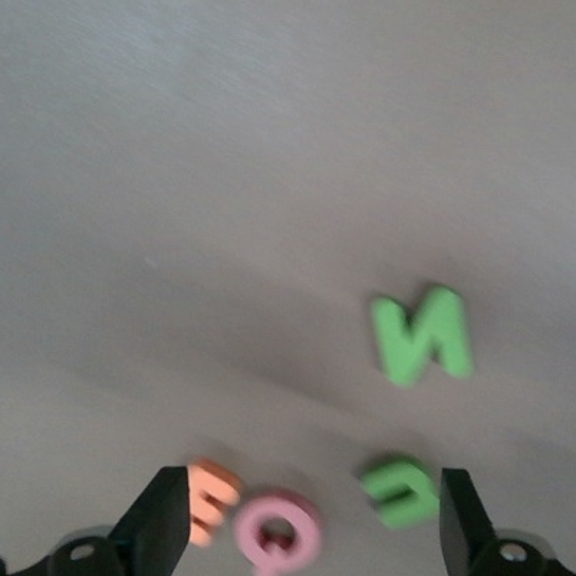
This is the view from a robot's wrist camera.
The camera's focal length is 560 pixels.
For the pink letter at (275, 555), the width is 3.4 cm.
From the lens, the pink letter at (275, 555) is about 22.1 cm away.
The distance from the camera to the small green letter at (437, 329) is 19.6 cm.
